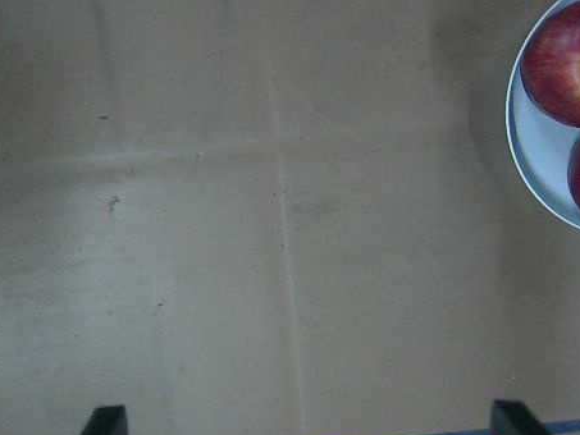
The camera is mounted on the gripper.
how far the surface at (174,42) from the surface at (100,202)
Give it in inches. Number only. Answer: 4.9
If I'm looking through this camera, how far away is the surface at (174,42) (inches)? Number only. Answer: 16.0
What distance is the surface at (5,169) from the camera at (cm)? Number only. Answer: 41.5
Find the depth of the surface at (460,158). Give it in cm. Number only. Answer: 43.4
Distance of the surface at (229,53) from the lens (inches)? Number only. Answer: 16.2
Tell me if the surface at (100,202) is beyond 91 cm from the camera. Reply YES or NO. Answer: NO
